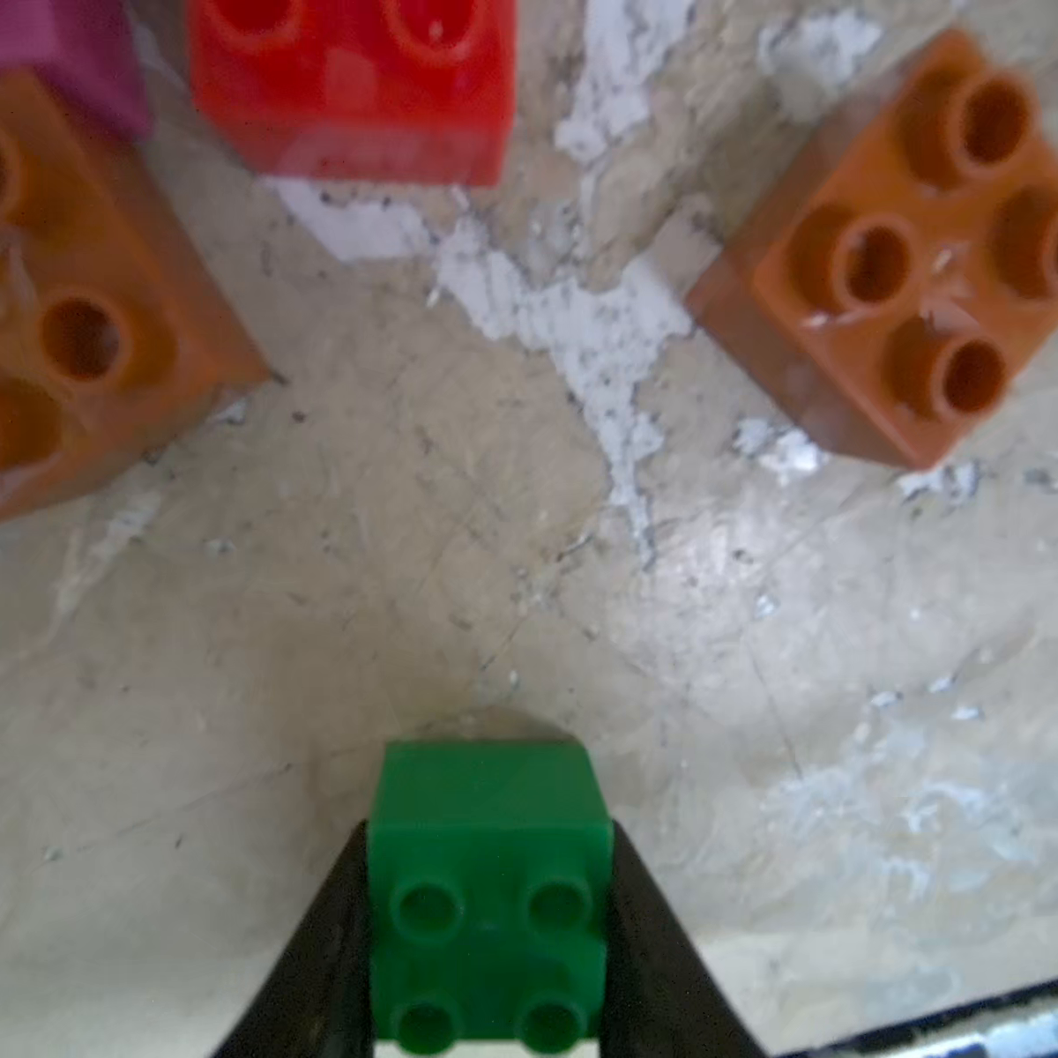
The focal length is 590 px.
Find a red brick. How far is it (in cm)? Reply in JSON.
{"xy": [358, 81], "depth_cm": 5.8}
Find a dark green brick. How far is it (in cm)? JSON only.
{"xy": [488, 917], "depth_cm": 7.7}
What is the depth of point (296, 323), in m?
0.08
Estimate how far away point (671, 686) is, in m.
0.10
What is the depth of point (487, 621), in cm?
9.1
